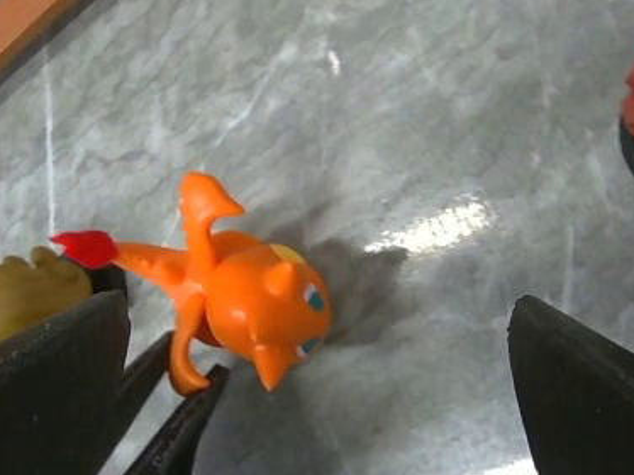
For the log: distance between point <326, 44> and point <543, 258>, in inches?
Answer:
4.2 inches
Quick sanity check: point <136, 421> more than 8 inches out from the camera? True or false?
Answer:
true
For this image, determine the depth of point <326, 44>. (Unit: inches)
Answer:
9.3 inches
